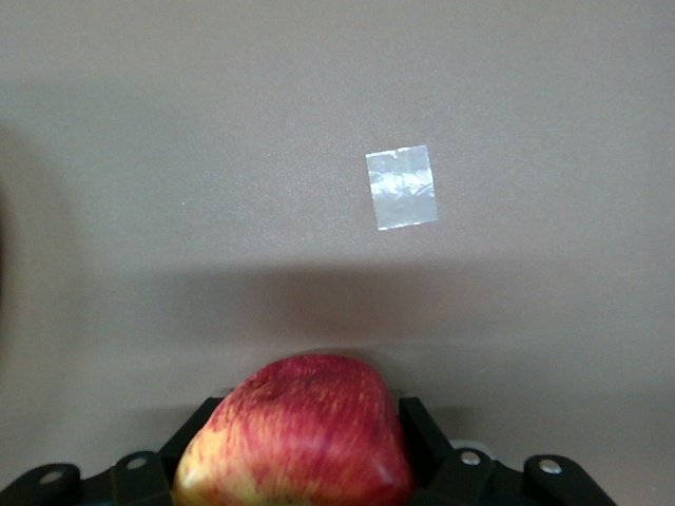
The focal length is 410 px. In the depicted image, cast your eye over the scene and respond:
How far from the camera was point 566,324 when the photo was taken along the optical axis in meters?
0.16

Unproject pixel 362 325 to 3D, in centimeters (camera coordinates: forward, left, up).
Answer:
(15.9, -0.8, -2.6)

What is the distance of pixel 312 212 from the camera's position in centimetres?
15.7

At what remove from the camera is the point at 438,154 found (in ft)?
0.51

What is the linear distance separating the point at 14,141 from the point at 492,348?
20.4 centimetres

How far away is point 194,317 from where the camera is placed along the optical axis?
0.16 meters

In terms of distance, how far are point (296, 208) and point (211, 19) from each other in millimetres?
79

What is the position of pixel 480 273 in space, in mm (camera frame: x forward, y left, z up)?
(156, -53, -6)

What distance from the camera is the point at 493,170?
155mm

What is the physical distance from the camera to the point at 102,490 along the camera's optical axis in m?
0.10

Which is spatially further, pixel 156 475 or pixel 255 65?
pixel 255 65

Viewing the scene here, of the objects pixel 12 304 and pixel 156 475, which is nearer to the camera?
pixel 156 475

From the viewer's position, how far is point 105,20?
0.514 ft

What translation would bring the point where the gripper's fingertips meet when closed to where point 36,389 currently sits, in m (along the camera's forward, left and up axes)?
(0.000, 0.113, 0.009)

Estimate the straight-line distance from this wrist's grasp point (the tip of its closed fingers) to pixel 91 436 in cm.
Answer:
9.2

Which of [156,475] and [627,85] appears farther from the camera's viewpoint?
[627,85]

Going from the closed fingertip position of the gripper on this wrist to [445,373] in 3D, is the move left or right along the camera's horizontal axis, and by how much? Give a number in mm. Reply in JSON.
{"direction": "right", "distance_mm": 51}

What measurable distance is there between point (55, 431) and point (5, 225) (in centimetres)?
8.6

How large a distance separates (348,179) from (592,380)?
0.12m

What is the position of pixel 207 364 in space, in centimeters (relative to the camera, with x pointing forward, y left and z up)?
(16.1, 5.3, -4.2)

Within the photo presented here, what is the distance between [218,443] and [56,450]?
10.6 cm

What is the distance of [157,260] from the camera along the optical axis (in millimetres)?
160

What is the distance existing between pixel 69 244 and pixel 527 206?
18.0cm

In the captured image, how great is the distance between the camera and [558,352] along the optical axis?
0.16 m
